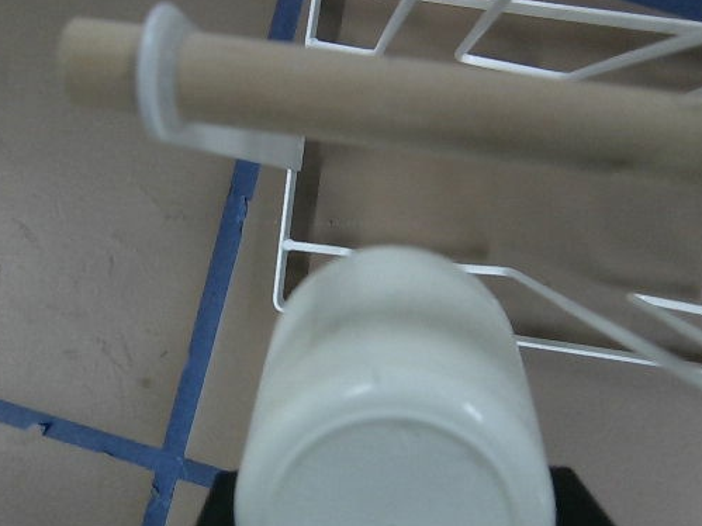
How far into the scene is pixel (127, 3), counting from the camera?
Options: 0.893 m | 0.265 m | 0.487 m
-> 0.265 m
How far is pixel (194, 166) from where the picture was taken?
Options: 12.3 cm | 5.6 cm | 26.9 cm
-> 26.9 cm
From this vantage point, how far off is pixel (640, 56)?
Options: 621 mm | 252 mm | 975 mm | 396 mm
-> 252 mm
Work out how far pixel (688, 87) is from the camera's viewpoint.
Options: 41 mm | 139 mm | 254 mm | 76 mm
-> 254 mm
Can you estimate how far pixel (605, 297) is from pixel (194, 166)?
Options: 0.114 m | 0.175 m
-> 0.175 m
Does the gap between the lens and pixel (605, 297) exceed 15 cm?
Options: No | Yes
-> Yes
